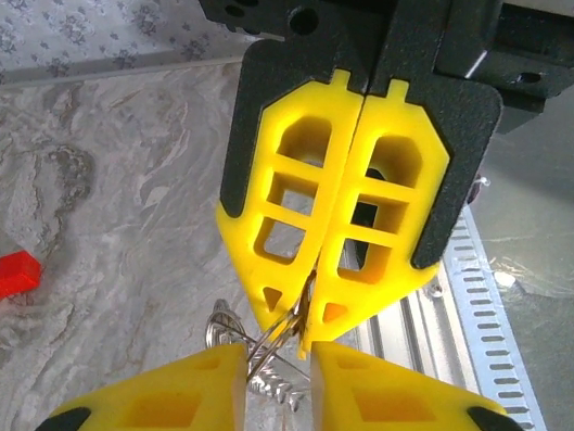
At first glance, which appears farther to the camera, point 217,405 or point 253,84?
point 253,84

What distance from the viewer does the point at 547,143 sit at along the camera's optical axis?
18.54 inches

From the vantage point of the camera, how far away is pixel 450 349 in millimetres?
360

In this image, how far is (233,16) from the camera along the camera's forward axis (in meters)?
0.113

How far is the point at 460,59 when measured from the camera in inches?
3.22

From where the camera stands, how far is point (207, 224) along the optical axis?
1.476 feet

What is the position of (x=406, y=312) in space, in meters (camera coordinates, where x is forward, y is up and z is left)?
(0.382, -0.085, -0.105)

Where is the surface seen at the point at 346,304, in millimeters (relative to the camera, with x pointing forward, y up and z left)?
(98, -20, -14)

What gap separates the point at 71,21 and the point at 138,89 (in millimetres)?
171

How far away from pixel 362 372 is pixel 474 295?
1.141 ft

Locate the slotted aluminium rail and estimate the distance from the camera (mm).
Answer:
(483,316), 374 mm

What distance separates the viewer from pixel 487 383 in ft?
1.128

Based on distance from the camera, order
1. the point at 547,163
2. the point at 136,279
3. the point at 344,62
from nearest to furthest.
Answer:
the point at 344,62 → the point at 136,279 → the point at 547,163

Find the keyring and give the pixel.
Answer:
(271, 338)

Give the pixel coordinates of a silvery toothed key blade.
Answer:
[276,385]

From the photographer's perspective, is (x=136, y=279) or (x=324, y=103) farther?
(x=136, y=279)

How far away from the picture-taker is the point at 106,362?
0.376m

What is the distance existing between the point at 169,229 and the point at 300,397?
218 mm

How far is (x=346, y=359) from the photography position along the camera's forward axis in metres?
0.081

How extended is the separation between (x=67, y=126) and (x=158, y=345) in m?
0.344
